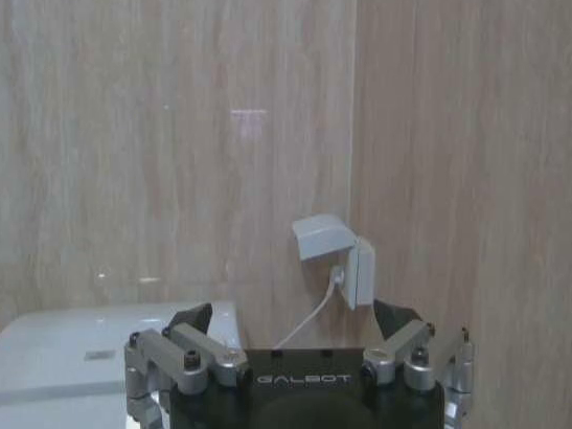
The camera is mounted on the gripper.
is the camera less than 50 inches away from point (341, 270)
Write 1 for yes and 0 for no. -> 1
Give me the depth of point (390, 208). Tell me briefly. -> That's 22.9 inches.
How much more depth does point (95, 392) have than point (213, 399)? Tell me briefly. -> Roughly 12.9 inches farther from the camera.
